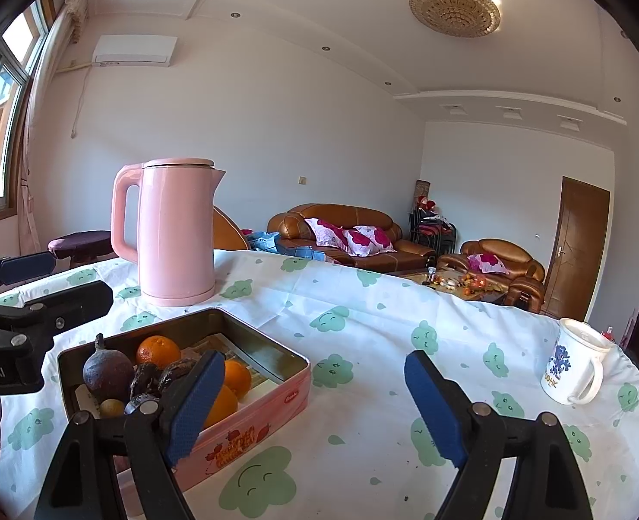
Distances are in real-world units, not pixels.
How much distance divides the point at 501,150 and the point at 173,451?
4.756 m

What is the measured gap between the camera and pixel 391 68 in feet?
9.075

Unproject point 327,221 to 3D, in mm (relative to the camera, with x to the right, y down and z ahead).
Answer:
(94, -434, 2945)

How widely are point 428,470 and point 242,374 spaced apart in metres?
0.179

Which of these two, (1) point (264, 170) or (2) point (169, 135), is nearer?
(2) point (169, 135)

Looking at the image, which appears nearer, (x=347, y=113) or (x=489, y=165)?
(x=347, y=113)

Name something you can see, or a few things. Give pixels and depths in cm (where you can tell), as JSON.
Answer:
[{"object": "white mug", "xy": [573, 364]}, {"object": "cloud-print cloth", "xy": [353, 329], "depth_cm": 36.9}]

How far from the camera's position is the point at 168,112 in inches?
74.02

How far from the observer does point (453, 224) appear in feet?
13.083

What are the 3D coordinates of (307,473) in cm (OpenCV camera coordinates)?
(-0.8, 15.1, 14.3)

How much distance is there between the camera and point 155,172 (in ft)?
1.080

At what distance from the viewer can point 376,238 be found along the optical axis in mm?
3058

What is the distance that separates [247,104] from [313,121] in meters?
0.854

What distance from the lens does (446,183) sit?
4.084m

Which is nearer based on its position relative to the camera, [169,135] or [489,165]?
[169,135]

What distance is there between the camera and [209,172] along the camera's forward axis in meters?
0.371

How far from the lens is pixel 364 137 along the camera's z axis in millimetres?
3442

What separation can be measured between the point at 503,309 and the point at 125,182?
0.665 metres
